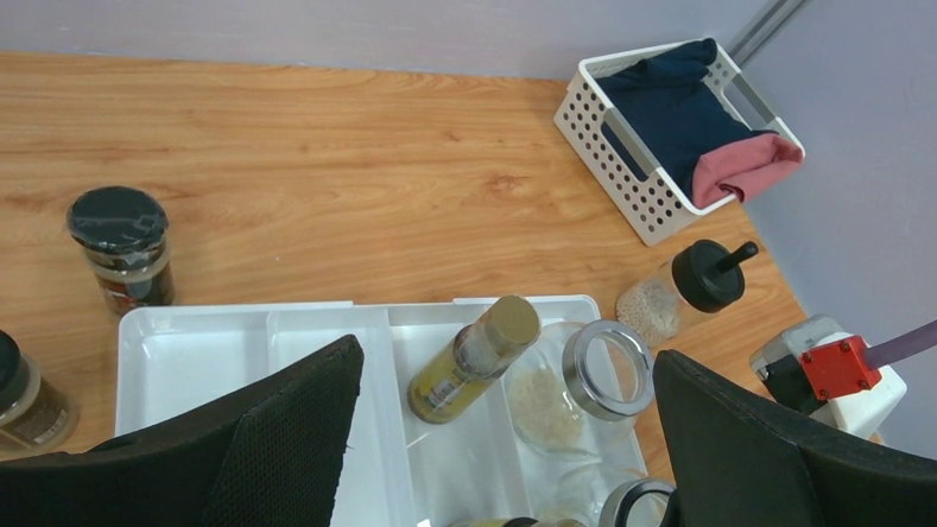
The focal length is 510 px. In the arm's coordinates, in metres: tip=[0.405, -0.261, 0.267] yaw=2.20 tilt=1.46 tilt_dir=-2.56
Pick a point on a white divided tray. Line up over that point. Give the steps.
White divided tray: at (431, 475)
Going straight down, the gripper lands at: (364, 499)
Offset right in the image ≈ 0.044 m
Offset up in the image ≈ 0.021 m
Image right, in the arm's axes = (cos(yaw), sin(yaw)) = (cos(2.20), sin(2.20)) = (-0.589, 0.808)
Image up, in the arm's axes = (-sin(yaw), cos(yaw)) = (-0.808, -0.589)
Move = offset right × image right + offset up × image up = 0.044 × (-0.589, 0.808) + 0.021 × (-0.808, -0.589) = (-0.043, 0.023) m
Target = tip + move = (0.405, -0.261) + (-0.043, 0.023) = (0.362, -0.238) m
Distance to move = √((-0.043)² + 0.023²) = 0.049 m
Lined up already (within 0.02 m)? 0.049 ≥ 0.02, so no
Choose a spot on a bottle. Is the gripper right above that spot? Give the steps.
Bottle: at (467, 367)
Going straight down, the gripper lands at: (364, 499)
Offset right in the image ≈ 0.031 m
Offset up in the image ≈ 0.058 m
Image right, in the arm's axes = (cos(yaw), sin(yaw)) = (cos(2.20), sin(2.20)) = (-0.589, 0.808)
Image up, in the arm's axes = (-sin(yaw), cos(yaw)) = (-0.808, -0.589)
Move = offset right × image right + offset up × image up = 0.031 × (-0.589, 0.808) + 0.058 × (-0.808, -0.589) = (-0.065, -0.009) m
Target = tip + move = (0.405, -0.261) + (-0.065, -0.009) = (0.340, -0.270) m
Distance to move = √((-0.065)² + (-0.009)²) = 0.066 m
Lined up (within 0.02 m)? 0.066 ≥ 0.02, so no
